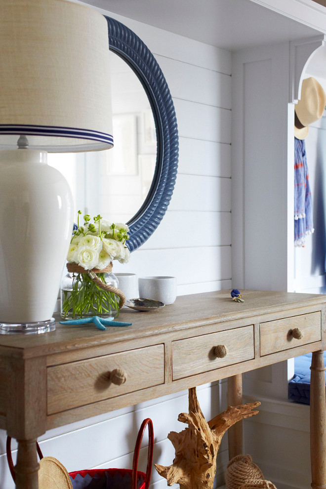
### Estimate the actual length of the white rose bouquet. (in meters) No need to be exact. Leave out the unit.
0.3

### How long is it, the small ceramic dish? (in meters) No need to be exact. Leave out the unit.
0.1

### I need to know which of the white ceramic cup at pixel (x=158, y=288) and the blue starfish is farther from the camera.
white ceramic cup

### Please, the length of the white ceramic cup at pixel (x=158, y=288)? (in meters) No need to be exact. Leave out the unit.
0.1

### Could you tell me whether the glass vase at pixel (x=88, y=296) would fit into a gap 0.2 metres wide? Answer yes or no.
yes

